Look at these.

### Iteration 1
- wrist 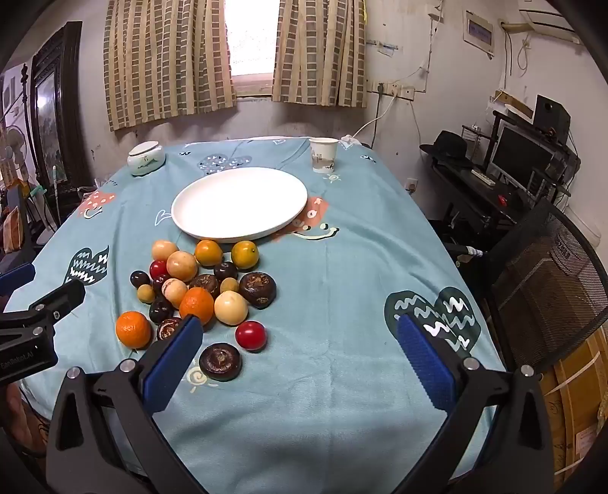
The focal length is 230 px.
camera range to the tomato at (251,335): 0.222 m

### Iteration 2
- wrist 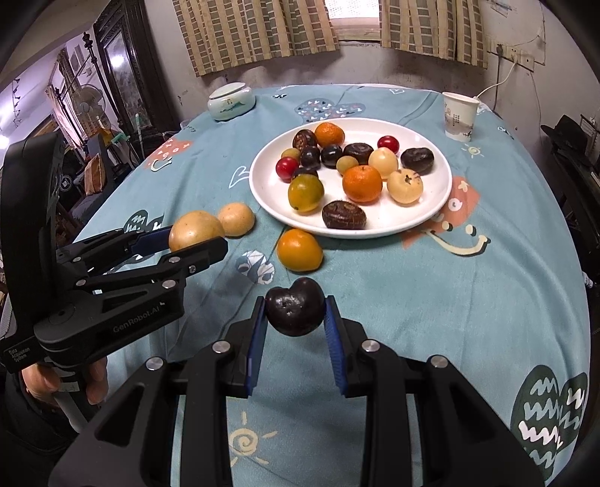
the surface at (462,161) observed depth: 0.267 m
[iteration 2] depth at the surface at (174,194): 0.346 m
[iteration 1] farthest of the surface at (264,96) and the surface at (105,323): The surface at (264,96)
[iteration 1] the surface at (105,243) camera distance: 0.350 m
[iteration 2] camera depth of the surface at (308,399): 0.146 m
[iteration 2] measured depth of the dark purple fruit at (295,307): 0.105 m
